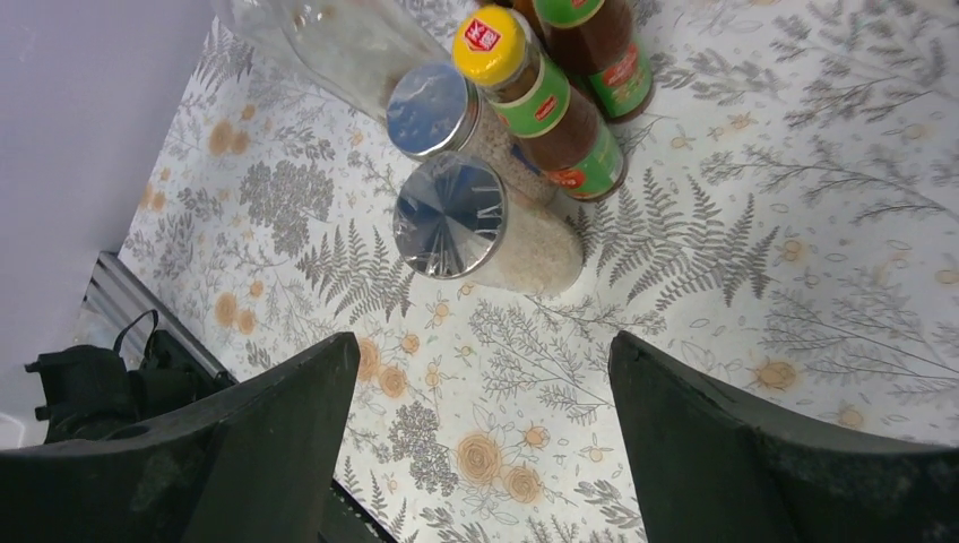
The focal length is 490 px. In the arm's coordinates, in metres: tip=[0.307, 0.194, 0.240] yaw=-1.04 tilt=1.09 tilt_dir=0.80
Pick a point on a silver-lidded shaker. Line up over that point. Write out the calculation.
Silver-lidded shaker: at (474, 232)
Spot straight below the gripper: (632, 345)
Offset right in the image ≈ -0.046 m
Offset up in the image ≈ 0.056 m
Image right, in the arm's axes = (cos(yaw), sin(yaw)) = (cos(-1.04), sin(-1.04)) = (0.506, -0.862)
Image up, in the arm's axes = (-sin(yaw), cos(yaw)) = (0.862, 0.506)
Move = offset right × image right + offset up × image up = -0.046 × (0.506, -0.862) + 0.056 × (0.862, 0.506) = (0.025, 0.068) m
Goal = tip + move = (0.307, 0.194) + (0.025, 0.068) = (0.332, 0.262) m
Length of the move = √(0.025² + 0.068²) = 0.072 m
Lined up before the move (within 0.02 m)? 0.072 ≥ 0.02, so no
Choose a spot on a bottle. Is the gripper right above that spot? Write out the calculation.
Bottle: at (551, 118)
Spot straight below the gripper: (632, 345)
Offset right in the image ≈ -0.010 m
Offset up in the image ≈ 0.119 m
Image right, in the arm's axes = (cos(yaw), sin(yaw)) = (cos(-1.04), sin(-1.04)) = (0.506, -0.862)
Image up, in the arm's axes = (-sin(yaw), cos(yaw)) = (0.862, 0.506)
Move = offset right × image right + offset up × image up = -0.010 × (0.506, -0.862) + 0.119 × (0.862, 0.506) = (0.098, 0.069) m
Goal = tip + move = (0.307, 0.194) + (0.098, 0.069) = (0.405, 0.263) m
Length of the move = √(0.098² + 0.069²) = 0.120 m
Lined up (within 0.02 m)? 0.120 ≥ 0.02, so no
